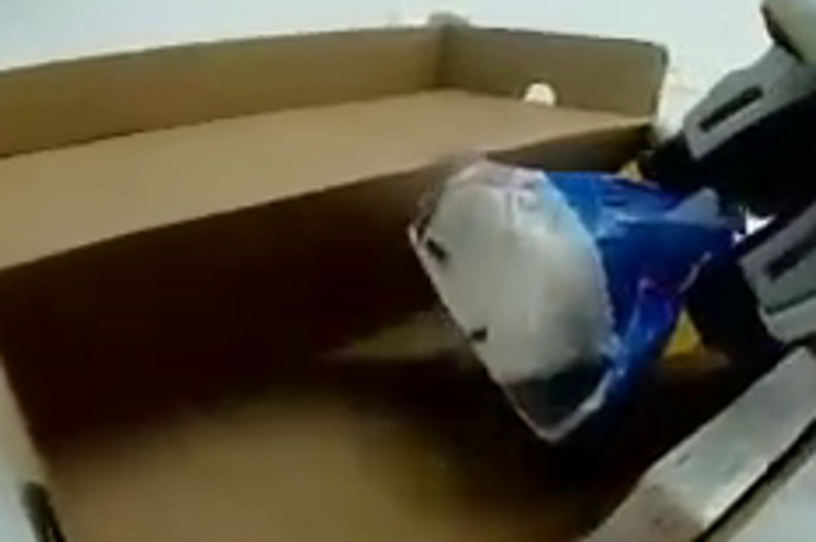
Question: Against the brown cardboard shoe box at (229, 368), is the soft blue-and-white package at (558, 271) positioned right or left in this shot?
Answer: right

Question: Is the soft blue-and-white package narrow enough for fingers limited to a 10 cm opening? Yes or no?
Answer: yes

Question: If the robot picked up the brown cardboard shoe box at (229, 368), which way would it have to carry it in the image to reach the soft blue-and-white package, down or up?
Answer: up

